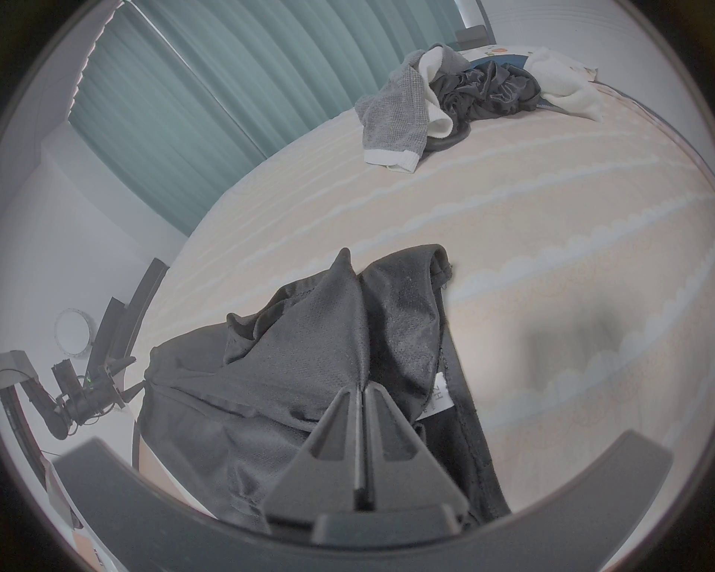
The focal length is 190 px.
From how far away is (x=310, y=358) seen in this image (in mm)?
113

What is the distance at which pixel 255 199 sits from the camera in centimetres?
49.2

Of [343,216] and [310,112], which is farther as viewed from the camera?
[310,112]

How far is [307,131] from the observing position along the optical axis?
1174 mm

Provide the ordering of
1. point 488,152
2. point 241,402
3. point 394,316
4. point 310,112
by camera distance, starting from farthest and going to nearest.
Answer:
1. point 310,112
2. point 488,152
3. point 241,402
4. point 394,316

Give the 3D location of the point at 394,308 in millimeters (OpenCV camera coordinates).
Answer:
(22, 13, 113)

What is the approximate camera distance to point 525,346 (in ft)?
0.272

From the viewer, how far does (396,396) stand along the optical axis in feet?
0.294

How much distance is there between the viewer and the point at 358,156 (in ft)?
1.021

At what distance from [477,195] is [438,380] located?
159 millimetres

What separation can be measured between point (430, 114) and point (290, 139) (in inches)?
59.39

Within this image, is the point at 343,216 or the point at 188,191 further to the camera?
the point at 188,191

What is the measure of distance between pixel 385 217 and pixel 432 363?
5.64 inches

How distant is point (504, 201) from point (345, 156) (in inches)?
12.54

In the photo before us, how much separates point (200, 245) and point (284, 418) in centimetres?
78.0

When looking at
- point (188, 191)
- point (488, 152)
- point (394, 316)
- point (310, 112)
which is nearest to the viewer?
point (394, 316)

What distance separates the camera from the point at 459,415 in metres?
0.081

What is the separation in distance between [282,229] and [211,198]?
2.061 m

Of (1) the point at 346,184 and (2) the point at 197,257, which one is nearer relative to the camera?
(1) the point at 346,184

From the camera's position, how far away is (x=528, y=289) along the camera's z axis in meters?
0.095

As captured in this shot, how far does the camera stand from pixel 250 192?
0.607 meters

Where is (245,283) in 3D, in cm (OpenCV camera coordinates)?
(-16.0, -0.4, 25.2)

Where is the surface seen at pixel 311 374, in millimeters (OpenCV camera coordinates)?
(-27, 53, 109)
